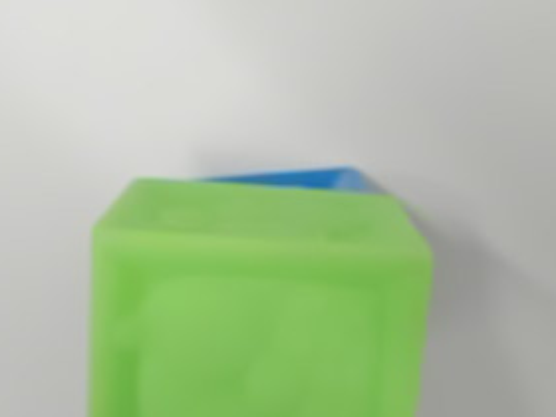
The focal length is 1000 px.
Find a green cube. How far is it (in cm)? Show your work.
Position in the image: (261, 310)
Edges: (92, 357), (417, 377)
Span in pixels = √((417 − 92)² + (377 − 357)²) = 326 px
Actual span ≈ 5.3 cm
Distance = focal length × actual span ÷ span in pixels = 1000 × 5.3 ÷ 326 = 16.3 cm
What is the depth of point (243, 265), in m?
0.159
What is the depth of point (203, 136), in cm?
25.6
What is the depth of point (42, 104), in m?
0.254
